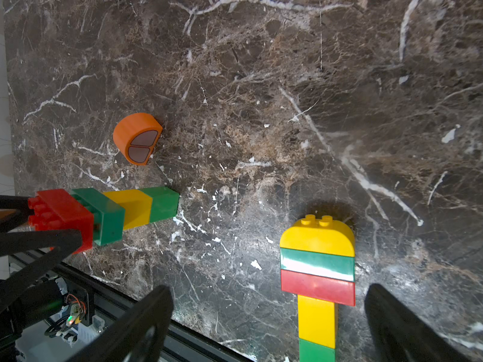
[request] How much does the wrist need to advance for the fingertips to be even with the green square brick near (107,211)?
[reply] 9 cm
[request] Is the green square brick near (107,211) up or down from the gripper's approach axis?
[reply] Down
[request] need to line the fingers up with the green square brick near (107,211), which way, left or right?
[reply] Left
